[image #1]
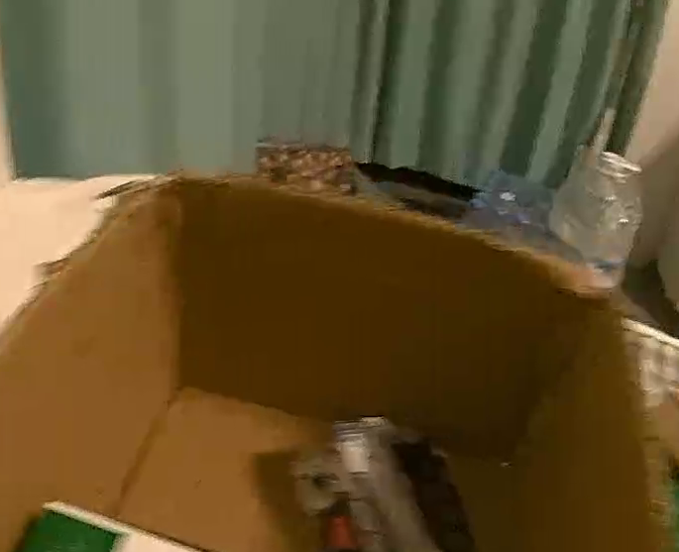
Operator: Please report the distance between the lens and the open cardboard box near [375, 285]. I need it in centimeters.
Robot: 26.3 cm
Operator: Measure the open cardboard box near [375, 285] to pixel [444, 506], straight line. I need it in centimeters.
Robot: 10.7 cm
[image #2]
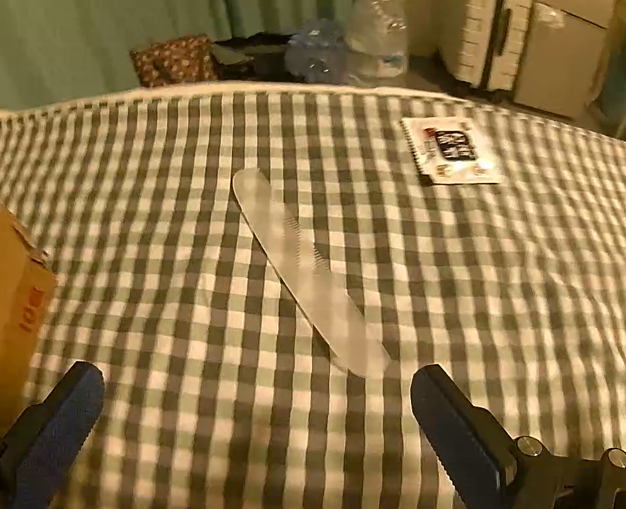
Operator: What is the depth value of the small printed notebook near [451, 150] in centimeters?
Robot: 23.7 cm
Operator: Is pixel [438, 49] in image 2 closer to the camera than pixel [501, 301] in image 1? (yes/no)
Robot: no
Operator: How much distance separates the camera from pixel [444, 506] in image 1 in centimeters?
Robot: 26.6 cm
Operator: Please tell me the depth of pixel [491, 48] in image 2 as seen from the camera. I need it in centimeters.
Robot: 113.3 cm
